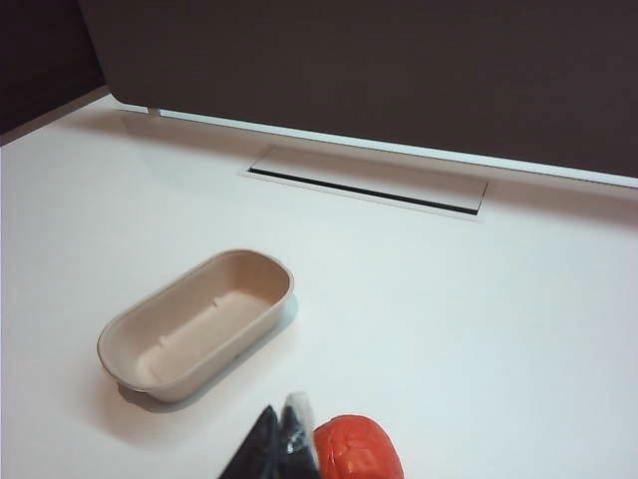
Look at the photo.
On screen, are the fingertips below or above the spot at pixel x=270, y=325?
Below.
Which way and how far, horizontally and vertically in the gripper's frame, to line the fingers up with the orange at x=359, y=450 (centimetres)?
2.9 cm right, then 19.0 cm down.
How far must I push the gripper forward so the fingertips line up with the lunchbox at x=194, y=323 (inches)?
11.9 in.
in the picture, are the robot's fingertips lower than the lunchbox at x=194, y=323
Yes.
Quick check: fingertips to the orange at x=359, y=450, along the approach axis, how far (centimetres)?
11.8 cm.
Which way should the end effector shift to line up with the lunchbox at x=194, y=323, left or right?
Left.
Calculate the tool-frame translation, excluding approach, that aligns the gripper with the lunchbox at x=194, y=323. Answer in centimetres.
13.7 cm left, then 25.2 cm down.
